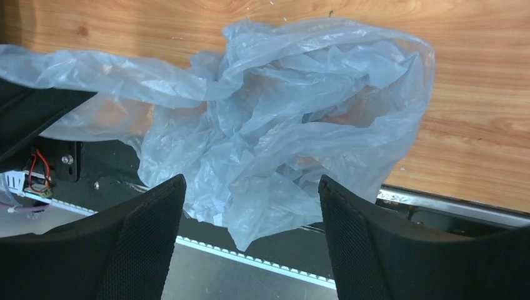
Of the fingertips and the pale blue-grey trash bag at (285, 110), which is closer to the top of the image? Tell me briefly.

The pale blue-grey trash bag at (285, 110) is nearer the top of the image than the fingertips.

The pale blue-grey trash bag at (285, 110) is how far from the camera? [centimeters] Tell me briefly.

Maybe 21.4 centimetres.

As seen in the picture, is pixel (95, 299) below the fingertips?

Yes.

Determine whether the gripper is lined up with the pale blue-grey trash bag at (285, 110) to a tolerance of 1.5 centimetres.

No

